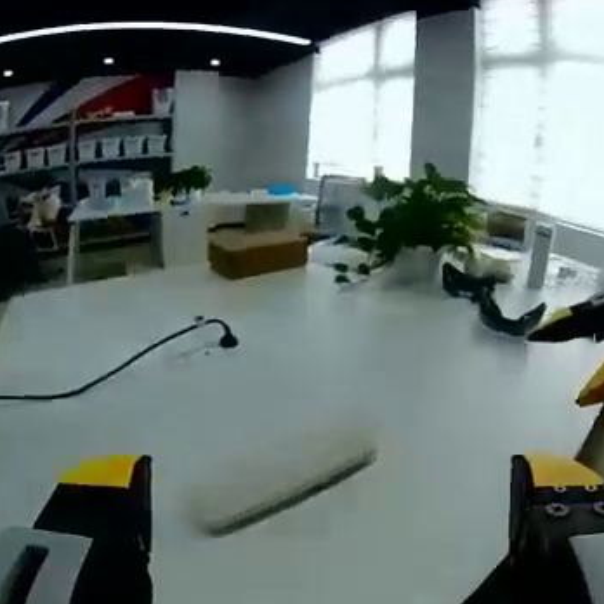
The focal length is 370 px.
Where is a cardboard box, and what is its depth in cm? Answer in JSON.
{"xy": [240, 254], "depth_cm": 107.6}
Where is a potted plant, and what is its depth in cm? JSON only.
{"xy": [429, 217], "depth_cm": 106.0}
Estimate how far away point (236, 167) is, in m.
5.865
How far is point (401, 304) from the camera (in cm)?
96.2
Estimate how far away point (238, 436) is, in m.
0.457
